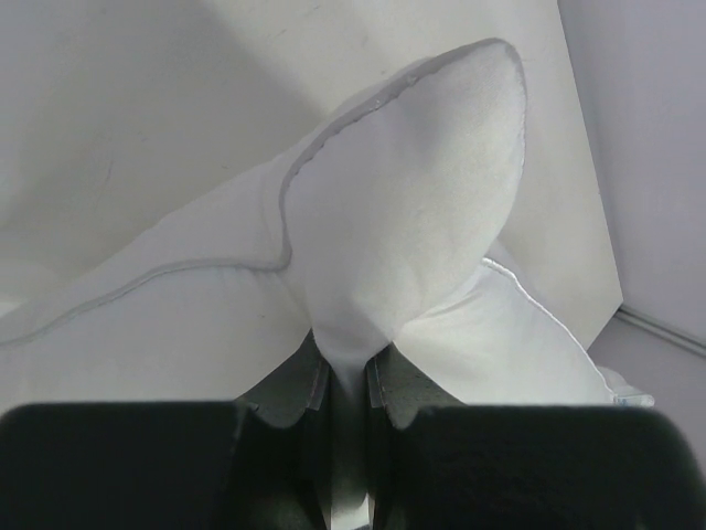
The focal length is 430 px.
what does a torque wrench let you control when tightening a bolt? how much torque you apply
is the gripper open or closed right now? mostly closed, pinching the fabric
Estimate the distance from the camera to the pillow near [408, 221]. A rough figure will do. about 13 centimeters
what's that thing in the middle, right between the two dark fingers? a white, pillow-like piece of fabric with grey edging
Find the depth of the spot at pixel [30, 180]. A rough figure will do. about 30 centimeters
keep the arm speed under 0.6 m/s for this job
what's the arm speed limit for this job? 0.6 m/s
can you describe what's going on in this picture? two dark gripper fingers are pinching a soft white fabric item with a grey trim, bunching it up in the middle. it's over a plain pale surface, with a light grey area off to the right.
